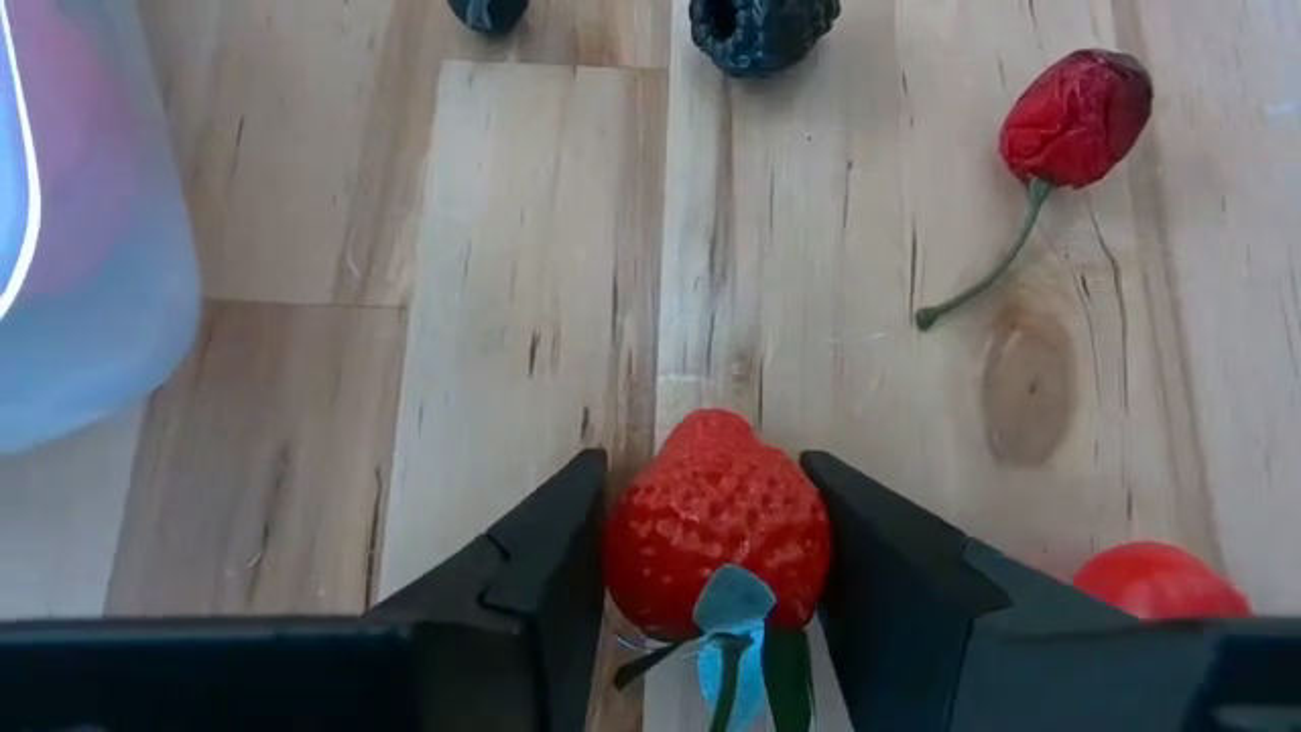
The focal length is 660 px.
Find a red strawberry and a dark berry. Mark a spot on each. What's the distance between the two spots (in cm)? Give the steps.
Red strawberry: at (720, 505), depth: about 8.4 cm
Dark berry: at (757, 33), depth: about 11.1 cm
Gap in the image plane: about 7.5 cm
Depth gap = 11.1 - 8.4 = 2.7 cm
Straight-line distance = sqrt(gap in the image plane^2 + depth gap^2) = sqrt(7.5^2 + 2.7^2) = 8.0 cm
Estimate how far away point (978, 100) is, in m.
0.126
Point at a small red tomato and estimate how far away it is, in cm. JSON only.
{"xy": [1145, 576], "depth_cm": 9.5}
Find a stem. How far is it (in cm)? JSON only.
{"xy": [1041, 186], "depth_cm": 11.8}
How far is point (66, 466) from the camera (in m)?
0.110
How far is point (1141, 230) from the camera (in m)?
0.122
